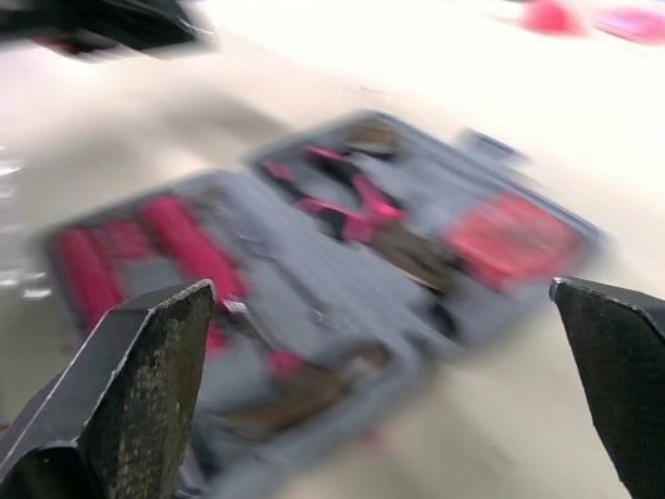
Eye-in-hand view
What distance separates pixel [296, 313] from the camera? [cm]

~22.4 cm

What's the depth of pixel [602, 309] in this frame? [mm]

~83 mm

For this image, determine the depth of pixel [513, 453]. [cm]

~17.9 cm

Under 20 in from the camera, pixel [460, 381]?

yes

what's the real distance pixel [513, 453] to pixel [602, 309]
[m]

~0.117 m

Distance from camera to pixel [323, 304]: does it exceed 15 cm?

yes

